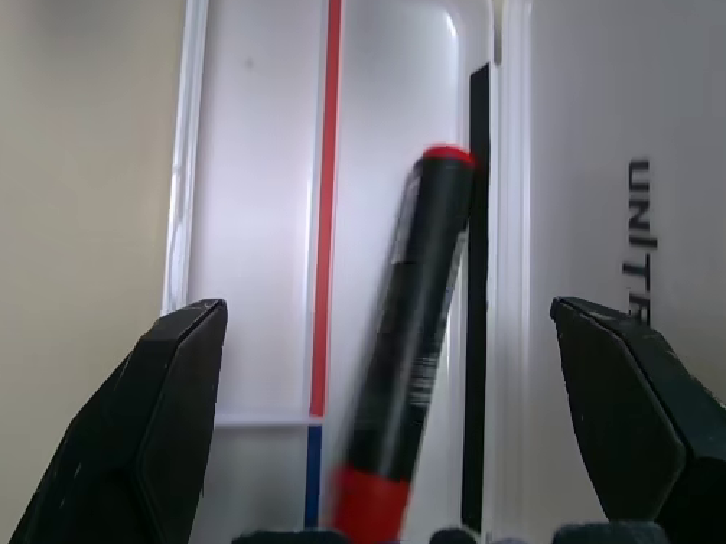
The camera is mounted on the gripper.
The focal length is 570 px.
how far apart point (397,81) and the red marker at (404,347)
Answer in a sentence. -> The Euclidean distance from point (397,81) to the red marker at (404,347) measures 7.9 cm.
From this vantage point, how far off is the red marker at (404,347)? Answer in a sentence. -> The red marker at (404,347) is at a depth of 14.5 cm.
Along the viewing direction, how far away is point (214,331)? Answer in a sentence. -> In this image, the depth of point (214,331) is roughly 11.3 cm.
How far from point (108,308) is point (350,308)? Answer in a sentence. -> In the real scene, point (350,308) and point (108,308) are separated by 6.1 cm, point to point.
